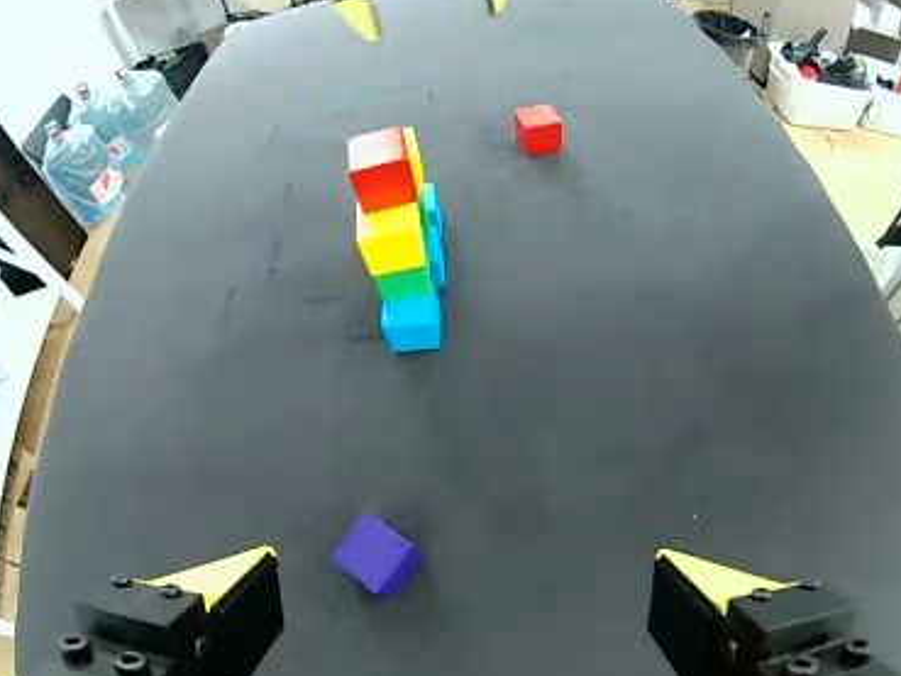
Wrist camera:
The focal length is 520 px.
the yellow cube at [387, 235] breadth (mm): 34
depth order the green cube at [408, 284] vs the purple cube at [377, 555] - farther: green cube
